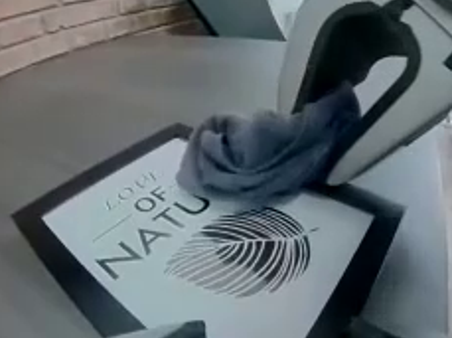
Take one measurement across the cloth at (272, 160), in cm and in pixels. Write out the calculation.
Actual size ≈ 4.5 cm
Endpoints: (260, 112), (281, 196)
Size in the image = √((281 - 260)² + (196 - 112)²) = 87 px
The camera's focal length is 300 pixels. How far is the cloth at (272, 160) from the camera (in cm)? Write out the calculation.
Depth = focal length · actual size / size in the image = 300 · 4.5 / 87 = 15.5 cm
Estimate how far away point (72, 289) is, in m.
0.127
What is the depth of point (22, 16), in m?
0.497
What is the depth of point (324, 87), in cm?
17.0
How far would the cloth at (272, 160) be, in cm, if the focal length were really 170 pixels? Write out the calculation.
Depth = focal length · actual size / size in the image = 170 · 4.5 / 87 = 8.8 cm
